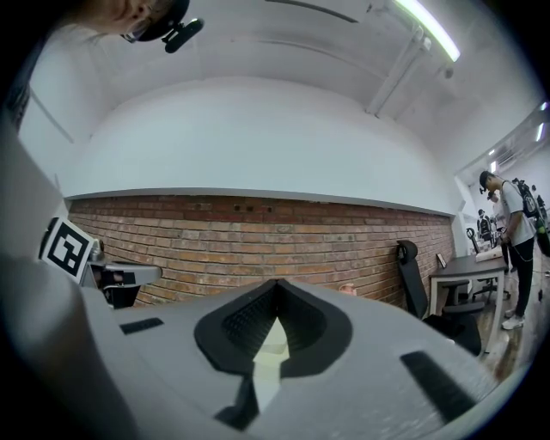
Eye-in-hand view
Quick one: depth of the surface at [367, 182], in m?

Around 0.79m.

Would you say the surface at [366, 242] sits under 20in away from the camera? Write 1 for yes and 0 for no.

0

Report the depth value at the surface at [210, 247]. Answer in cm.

Around 65cm.

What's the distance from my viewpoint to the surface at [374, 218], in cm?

Around 88cm.

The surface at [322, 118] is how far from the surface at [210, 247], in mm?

Around 1362mm.

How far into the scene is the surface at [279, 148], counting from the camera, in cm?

Around 76cm.

